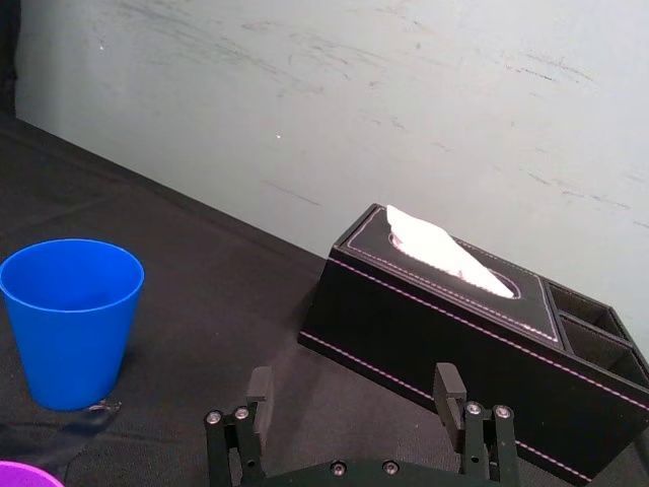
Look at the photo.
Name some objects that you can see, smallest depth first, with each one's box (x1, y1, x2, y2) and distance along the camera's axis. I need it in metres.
1. blue plastic cup: [0, 239, 144, 411]; 0.237 m
2. black leather tissue box: [299, 205, 649, 485]; 0.261 m
3. white tissue: [386, 205, 514, 298]; 0.318 m

